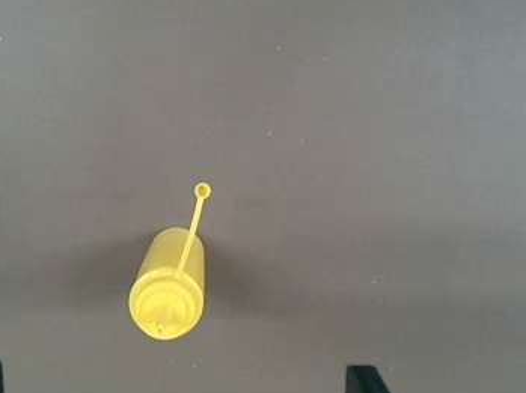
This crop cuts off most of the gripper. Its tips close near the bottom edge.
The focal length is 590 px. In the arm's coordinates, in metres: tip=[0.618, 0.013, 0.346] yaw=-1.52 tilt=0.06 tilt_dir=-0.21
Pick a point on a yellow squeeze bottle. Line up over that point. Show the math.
Yellow squeeze bottle: at (169, 286)
Spot straight below the gripper: (195, 212)
Error right in the image ≈ -0.015 m
Error up in the image ≈ -0.026 m
Image right, in the arm's axes = (cos(yaw), sin(yaw)) = (cos(-1.52), sin(-1.52)) = (0.051, -0.999)
Image up, in the arm's axes = (-sin(yaw), cos(yaw)) = (0.999, 0.051)
Move = error right × image right + error up × image up = -0.015 × (0.051, -0.999) + (-0.026) × (0.999, 0.051) = (-0.027, 0.014) m
New position = tip + move = (0.618, 0.013) + (-0.027, 0.014) = (0.591, 0.027) m
Distance to move = √((-0.027)² + 0.014²) = 0.030 m
Lined up already (within 0.02 m)? 0.030 ≥ 0.02, so no
